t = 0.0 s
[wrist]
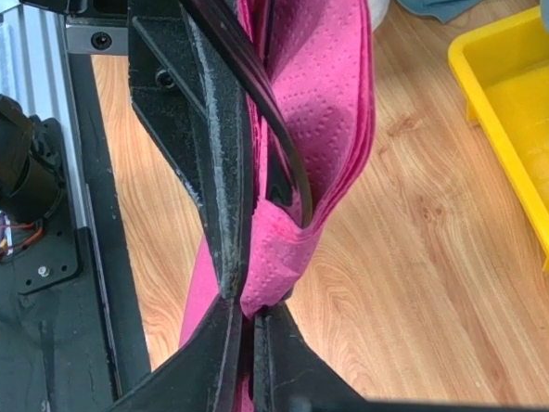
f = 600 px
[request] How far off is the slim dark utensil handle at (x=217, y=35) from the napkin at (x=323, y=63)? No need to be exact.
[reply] About 0.02m
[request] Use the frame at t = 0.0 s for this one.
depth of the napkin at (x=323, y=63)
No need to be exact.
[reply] About 0.12m
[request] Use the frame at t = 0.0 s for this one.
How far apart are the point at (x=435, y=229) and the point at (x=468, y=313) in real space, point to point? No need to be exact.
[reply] About 0.08m
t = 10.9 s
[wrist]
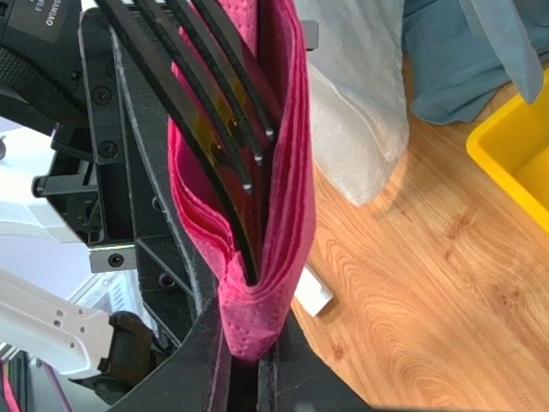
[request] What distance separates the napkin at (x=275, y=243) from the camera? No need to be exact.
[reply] About 0.10m
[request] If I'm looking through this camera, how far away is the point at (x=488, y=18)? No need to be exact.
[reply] About 0.44m
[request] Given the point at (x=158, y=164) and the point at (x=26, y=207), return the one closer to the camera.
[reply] The point at (x=158, y=164)
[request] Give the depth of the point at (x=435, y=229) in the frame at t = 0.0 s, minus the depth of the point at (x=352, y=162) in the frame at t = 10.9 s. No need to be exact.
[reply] -0.08m
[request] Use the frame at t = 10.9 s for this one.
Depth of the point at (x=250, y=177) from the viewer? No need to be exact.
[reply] About 0.10m
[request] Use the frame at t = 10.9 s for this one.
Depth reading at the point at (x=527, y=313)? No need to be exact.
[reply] About 0.50m
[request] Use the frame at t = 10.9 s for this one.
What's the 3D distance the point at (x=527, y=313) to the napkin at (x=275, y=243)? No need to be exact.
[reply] About 0.46m
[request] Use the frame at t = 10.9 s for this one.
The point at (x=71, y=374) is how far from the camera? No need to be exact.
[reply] About 0.58m
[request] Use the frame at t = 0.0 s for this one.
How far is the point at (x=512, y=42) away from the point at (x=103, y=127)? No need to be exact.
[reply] About 0.41m
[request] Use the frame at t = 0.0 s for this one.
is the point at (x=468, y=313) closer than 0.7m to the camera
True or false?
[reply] True
